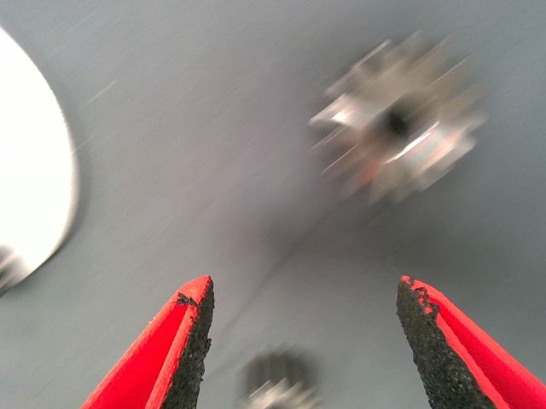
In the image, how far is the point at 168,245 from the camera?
0.533 ft

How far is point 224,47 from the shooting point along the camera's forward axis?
12.5 centimetres

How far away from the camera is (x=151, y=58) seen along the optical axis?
12.6 centimetres

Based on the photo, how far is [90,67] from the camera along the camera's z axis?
12.7cm

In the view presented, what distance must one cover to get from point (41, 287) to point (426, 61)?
8.42 inches

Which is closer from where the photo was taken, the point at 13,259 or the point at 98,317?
the point at 13,259

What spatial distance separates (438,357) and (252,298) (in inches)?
4.63

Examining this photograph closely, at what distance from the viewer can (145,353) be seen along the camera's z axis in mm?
64

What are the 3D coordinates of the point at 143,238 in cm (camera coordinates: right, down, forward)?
(-6.6, 1.9, 16.0)

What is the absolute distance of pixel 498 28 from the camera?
4.77 inches

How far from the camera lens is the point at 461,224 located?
15.8 centimetres

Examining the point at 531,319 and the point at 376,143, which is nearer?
the point at 376,143

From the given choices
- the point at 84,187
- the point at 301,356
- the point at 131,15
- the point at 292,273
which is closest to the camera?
the point at 131,15

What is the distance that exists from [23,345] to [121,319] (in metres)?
0.065

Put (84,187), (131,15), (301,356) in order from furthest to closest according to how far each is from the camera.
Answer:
1. (301,356)
2. (84,187)
3. (131,15)

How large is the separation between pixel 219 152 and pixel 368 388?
17.8 cm

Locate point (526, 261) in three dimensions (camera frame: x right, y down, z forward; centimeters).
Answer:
(12.8, 3.2, 16.7)

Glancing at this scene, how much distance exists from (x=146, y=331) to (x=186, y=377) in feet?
0.042

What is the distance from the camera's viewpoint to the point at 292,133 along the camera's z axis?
13.8 centimetres

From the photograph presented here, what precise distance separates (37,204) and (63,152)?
0.096 ft

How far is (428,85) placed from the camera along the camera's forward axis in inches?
5.03

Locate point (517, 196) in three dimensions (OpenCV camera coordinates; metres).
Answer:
(0.111, -0.002, 0.151)

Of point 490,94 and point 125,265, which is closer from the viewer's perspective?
point 490,94
